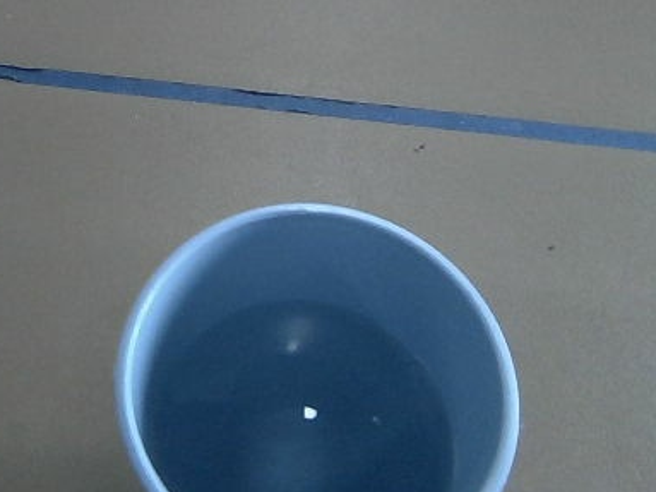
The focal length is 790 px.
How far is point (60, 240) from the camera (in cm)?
29.5
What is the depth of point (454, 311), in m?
0.170
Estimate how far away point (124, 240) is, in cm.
29.5
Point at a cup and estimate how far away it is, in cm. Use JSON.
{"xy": [321, 407], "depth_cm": 22.5}
